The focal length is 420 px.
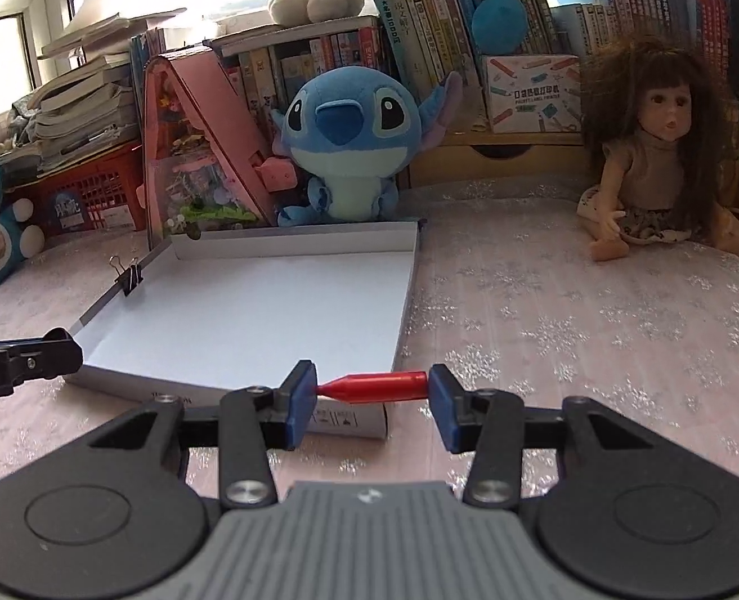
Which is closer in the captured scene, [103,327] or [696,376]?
[696,376]

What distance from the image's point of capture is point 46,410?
0.924 ft

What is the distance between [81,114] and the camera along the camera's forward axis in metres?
0.465

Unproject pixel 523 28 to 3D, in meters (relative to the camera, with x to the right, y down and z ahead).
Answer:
(0.184, -0.319, 0.397)

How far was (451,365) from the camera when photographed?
0.960ft

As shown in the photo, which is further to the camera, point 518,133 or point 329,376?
point 518,133

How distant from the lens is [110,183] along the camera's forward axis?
53.8 centimetres

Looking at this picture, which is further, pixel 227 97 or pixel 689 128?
pixel 227 97

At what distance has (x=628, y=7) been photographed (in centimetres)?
35.3

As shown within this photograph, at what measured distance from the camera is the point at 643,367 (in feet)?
0.839

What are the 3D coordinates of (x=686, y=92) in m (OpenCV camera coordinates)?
(0.320, -0.201, 0.290)

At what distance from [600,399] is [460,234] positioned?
0.246m

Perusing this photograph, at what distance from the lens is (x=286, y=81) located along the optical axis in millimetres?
504

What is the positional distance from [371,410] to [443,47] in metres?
0.467

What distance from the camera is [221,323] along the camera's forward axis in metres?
0.362

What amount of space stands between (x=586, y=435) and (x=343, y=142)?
367mm

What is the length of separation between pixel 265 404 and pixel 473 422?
0.049 meters

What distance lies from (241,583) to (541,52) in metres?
0.577

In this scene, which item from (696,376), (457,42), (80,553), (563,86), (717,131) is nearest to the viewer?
(80,553)

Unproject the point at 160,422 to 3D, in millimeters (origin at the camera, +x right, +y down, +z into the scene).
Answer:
(-42, 25, 75)

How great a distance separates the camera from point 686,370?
0.241m

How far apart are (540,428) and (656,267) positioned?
0.361 meters

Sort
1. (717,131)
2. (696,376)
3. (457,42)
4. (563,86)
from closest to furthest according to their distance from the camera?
(696,376)
(717,131)
(563,86)
(457,42)
